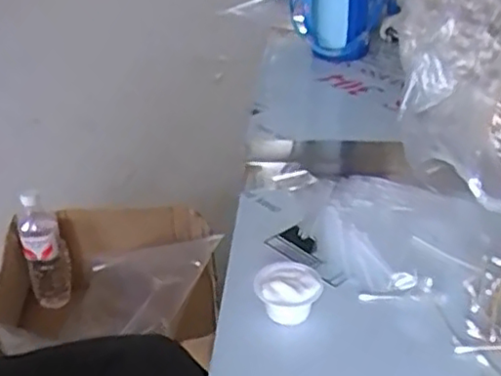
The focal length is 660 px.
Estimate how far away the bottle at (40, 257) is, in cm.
120.4
